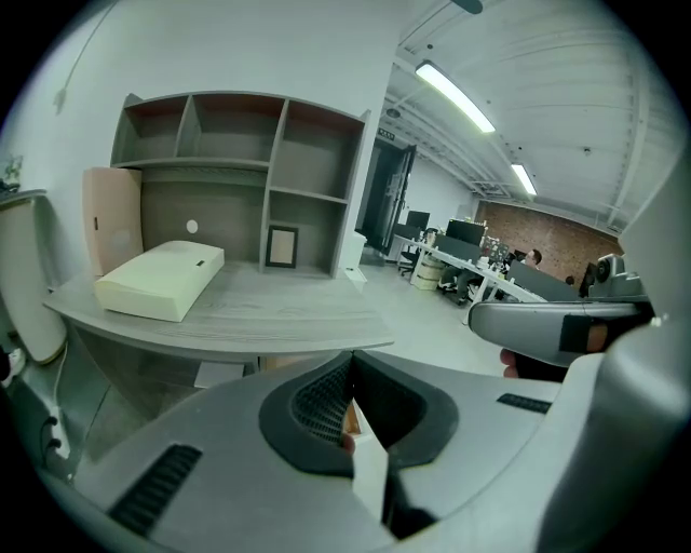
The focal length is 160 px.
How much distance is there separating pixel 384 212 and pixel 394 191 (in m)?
0.485

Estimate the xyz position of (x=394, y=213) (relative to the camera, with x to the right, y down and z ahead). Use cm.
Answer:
(97.7, -119.7, 306.9)

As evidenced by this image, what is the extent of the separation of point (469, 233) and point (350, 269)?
1.918m

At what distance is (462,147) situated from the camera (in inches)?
86.35

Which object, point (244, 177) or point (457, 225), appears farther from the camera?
point (457, 225)

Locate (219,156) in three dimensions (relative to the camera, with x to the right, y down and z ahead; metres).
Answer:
(-0.431, -0.403, 0.403)

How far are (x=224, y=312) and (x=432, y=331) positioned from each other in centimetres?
188.8

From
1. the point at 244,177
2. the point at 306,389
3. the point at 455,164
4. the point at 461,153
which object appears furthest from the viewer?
the point at 455,164

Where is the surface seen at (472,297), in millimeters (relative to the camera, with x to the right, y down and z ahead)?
(2307, 442, 2519)

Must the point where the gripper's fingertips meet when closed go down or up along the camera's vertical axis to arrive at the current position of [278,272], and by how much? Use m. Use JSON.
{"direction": "up", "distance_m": 0.056}

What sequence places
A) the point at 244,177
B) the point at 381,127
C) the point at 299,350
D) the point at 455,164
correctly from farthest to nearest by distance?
1. the point at 455,164
2. the point at 381,127
3. the point at 244,177
4. the point at 299,350

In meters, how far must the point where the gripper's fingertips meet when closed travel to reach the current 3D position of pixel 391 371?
0.033

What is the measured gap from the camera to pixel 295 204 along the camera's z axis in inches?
22.36

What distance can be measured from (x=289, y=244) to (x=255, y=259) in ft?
0.497

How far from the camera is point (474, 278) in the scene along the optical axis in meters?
2.249

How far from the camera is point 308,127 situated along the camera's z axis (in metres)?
0.459

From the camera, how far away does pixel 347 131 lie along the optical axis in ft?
1.583

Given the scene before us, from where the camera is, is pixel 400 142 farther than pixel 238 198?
Yes

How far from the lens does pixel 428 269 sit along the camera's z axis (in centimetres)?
262.8

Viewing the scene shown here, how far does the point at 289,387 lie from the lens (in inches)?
2.68

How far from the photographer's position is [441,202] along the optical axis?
357.0 centimetres

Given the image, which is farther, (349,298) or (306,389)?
(349,298)

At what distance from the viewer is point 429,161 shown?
3051mm

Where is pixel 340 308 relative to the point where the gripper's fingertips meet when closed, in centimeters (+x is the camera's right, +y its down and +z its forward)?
(-2.1, 4.0, 31.6)

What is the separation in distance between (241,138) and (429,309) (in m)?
2.472

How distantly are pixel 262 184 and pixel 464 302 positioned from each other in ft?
10.616

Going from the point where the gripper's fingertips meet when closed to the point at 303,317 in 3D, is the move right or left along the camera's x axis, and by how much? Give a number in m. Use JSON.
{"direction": "left", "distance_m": 0.103}
